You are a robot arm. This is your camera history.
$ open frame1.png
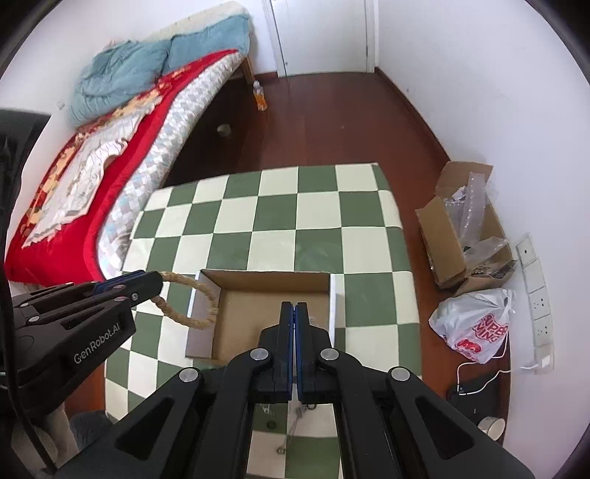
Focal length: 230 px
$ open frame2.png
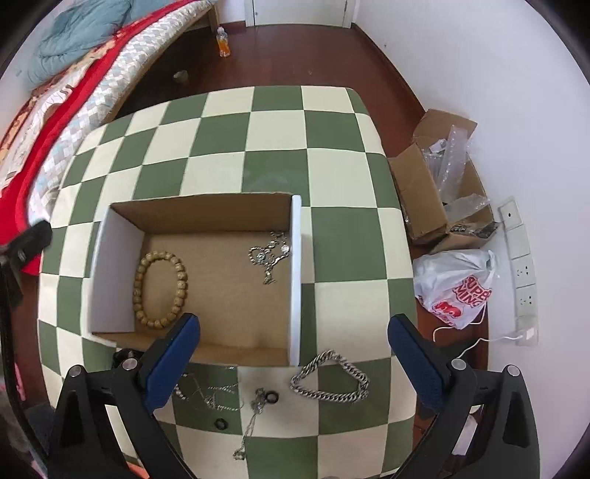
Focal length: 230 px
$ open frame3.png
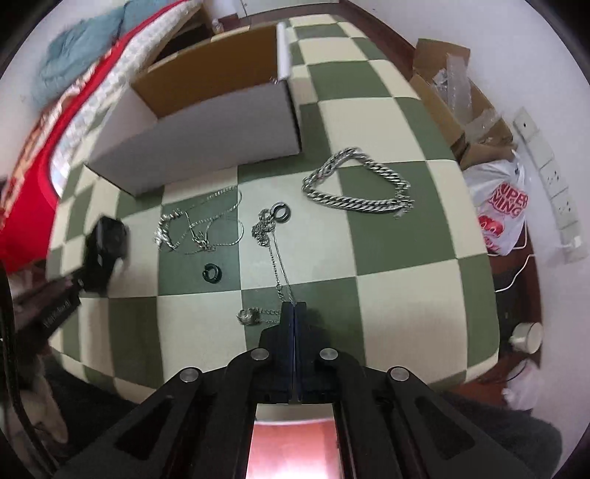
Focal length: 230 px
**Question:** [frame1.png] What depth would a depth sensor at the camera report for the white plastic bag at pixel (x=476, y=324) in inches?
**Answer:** 19.1 in.

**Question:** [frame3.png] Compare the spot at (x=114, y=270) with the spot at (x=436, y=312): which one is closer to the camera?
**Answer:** The spot at (x=436, y=312).

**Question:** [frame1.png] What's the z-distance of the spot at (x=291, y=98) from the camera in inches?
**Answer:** 57.5 in.

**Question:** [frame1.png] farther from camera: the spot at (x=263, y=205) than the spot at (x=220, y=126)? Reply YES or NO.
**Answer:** NO.

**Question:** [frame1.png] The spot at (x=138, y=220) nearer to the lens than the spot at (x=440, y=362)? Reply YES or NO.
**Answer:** YES.

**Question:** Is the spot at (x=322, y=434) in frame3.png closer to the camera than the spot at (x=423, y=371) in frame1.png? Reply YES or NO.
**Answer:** YES.

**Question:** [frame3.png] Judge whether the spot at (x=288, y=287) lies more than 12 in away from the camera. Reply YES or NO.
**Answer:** NO.

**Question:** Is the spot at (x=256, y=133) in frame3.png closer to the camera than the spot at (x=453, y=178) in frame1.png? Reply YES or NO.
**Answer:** YES.

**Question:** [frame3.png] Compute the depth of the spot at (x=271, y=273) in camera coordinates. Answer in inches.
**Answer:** 5.8 in.

